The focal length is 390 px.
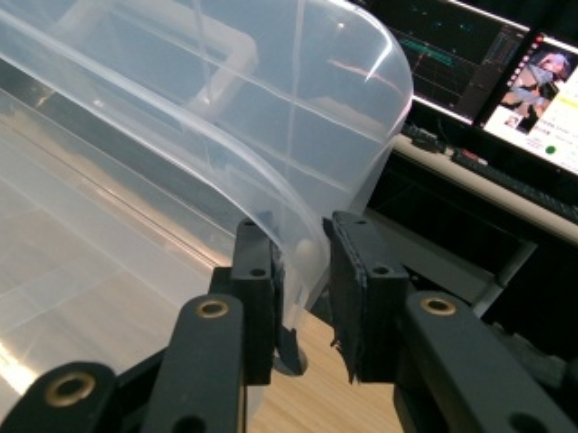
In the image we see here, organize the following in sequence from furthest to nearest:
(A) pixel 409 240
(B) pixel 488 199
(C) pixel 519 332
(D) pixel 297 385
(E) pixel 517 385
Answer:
(C) pixel 519 332 → (A) pixel 409 240 → (B) pixel 488 199 → (D) pixel 297 385 → (E) pixel 517 385

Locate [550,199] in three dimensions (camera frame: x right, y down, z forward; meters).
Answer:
(0.854, -0.056, 1.322)

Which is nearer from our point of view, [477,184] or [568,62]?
[477,184]

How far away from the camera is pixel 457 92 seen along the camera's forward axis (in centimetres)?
144.3

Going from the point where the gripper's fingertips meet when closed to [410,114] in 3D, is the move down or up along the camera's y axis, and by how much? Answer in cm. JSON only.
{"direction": "up", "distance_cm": 40.3}

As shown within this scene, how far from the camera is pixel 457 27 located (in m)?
1.383

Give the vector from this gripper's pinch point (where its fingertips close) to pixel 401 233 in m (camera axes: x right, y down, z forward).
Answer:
(0.460, 0.063, 1.529)

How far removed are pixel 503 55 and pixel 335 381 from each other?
4.539 feet

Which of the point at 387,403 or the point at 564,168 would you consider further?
the point at 564,168

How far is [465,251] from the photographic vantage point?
73.92 inches

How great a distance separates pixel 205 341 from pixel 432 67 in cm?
158.9

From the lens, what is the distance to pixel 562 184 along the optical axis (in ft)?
4.740

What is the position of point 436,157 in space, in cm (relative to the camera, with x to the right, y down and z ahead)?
(45.1, -18.0, 122.7)

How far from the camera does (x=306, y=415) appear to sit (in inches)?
13.57

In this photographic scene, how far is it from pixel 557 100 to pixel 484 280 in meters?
0.683

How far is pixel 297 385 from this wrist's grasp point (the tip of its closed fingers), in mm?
299

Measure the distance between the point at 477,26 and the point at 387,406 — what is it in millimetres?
1392

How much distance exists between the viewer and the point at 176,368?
5.5 cm

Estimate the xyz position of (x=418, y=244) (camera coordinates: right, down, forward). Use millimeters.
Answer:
(523, 114, 1623)

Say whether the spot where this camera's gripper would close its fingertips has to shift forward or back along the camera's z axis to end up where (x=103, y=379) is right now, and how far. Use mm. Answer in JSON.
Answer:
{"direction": "back", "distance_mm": 58}

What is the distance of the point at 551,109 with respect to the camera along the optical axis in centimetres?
135.1

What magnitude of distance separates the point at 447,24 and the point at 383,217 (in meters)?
0.746

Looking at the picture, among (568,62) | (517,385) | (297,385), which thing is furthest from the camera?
(568,62)

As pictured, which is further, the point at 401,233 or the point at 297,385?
the point at 401,233

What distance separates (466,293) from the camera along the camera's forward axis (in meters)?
1.595

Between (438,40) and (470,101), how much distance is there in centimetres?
24.7

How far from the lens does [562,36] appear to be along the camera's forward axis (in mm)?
1296
